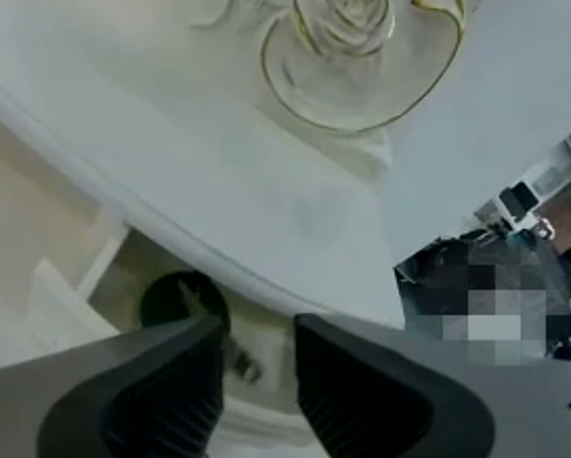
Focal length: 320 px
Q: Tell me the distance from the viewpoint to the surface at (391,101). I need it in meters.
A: 0.203
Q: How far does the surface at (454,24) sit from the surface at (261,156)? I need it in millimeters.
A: 149
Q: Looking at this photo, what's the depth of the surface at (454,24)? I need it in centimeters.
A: 16.0
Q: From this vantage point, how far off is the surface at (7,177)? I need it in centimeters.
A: 15.5
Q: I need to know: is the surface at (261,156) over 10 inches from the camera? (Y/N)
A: N
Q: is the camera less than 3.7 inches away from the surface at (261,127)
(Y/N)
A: N
